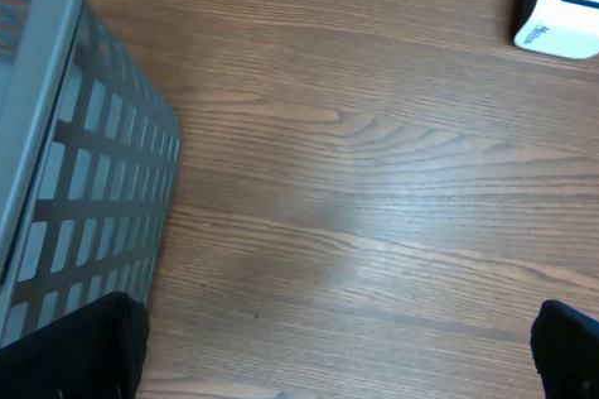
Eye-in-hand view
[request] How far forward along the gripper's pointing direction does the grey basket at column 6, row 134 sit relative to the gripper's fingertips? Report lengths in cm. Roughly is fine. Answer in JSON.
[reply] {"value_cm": 6}
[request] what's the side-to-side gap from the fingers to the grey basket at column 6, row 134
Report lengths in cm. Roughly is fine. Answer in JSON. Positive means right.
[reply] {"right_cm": -11}
